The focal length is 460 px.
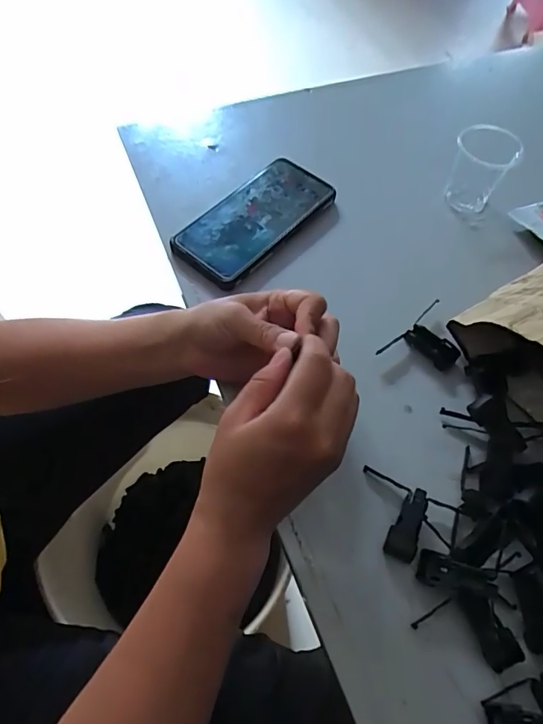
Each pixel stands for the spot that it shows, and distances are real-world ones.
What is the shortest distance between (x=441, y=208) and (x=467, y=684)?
441mm

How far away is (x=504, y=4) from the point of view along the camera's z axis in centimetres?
191.7

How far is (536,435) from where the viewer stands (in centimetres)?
35.6

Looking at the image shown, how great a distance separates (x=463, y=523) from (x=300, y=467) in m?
0.153

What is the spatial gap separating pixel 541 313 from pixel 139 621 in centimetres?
34.0

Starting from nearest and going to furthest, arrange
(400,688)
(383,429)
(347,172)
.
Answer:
1. (400,688)
2. (383,429)
3. (347,172)

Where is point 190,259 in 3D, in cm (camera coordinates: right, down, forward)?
(-7.7, -9.8, 44.0)

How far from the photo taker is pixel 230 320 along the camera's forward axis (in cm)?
32.3

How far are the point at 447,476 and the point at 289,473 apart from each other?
0.156 m

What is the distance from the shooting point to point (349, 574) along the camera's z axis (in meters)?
0.317

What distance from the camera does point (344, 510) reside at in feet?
1.101

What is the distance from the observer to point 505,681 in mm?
286

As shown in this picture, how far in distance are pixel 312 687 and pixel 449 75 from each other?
768mm

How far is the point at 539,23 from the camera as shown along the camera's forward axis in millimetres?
1795

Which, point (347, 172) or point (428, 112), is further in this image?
point (347, 172)

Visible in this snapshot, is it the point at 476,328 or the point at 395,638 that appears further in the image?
the point at 476,328

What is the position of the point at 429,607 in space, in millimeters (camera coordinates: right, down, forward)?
(103, 160, 303)

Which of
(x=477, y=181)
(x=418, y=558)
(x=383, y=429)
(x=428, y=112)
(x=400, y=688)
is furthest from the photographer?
(x=428, y=112)

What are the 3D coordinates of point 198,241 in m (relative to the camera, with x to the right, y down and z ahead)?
(-0.070, -0.115, 0.443)

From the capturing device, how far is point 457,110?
760 mm

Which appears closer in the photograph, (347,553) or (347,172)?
(347,553)

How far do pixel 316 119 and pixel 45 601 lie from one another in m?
0.689

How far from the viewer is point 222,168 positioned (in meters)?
0.514
